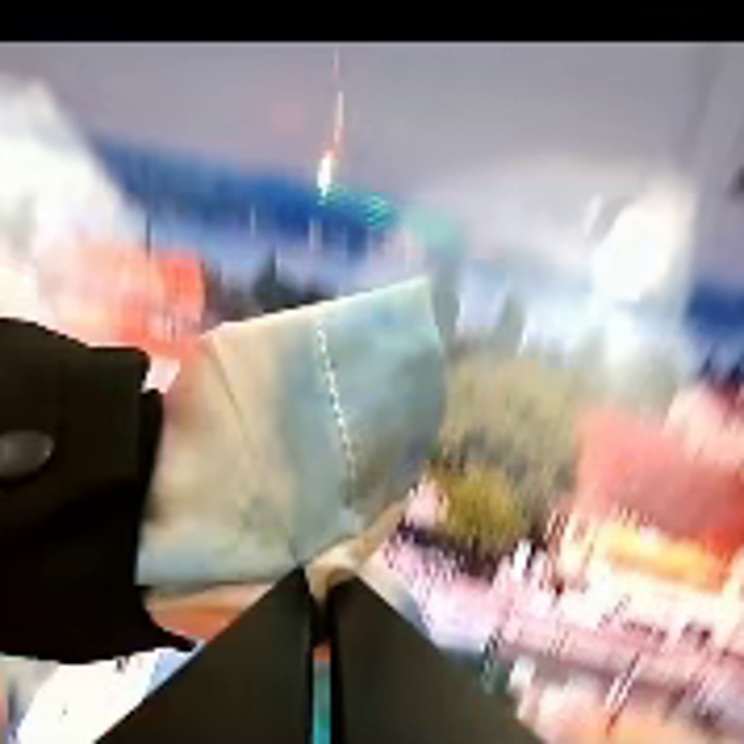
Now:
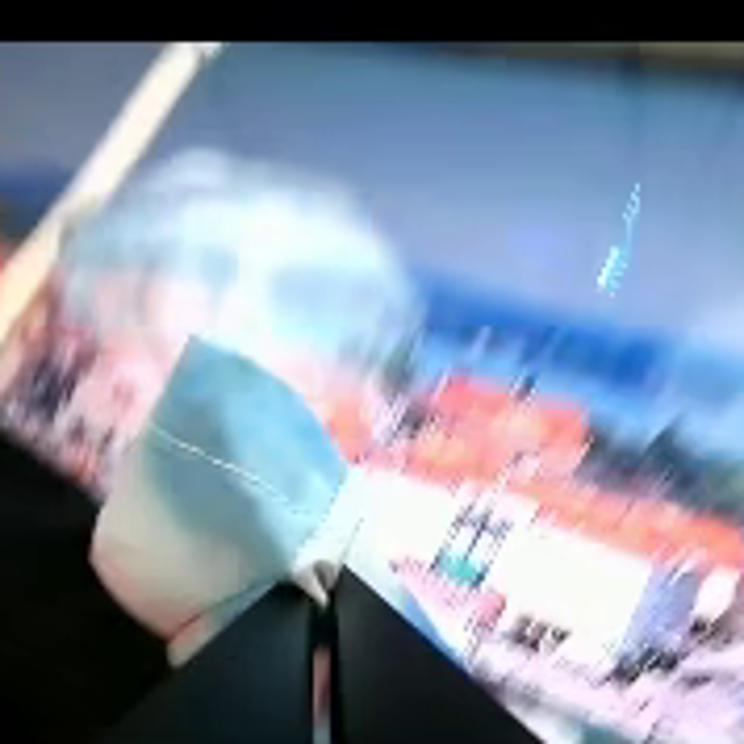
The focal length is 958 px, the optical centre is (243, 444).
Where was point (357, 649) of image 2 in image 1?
on the gripper
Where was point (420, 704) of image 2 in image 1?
on the gripper
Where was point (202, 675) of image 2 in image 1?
on the gripper
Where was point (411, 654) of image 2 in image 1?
on the gripper
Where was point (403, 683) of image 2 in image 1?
on the gripper
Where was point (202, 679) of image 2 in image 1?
on the gripper
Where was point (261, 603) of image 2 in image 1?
on the gripper
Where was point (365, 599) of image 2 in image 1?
on the gripper
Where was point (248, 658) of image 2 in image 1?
on the gripper
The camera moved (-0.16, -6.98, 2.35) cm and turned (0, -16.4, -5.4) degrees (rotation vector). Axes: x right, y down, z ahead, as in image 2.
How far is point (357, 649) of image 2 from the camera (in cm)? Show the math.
Match in image 1: it moves with the camera, so can't triangulate
Estimated depth ≈ 12.9 cm
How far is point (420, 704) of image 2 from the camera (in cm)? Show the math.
Match in image 1: it moves with the camera, so can't triangulate
Estimated depth ≈ 11.2 cm
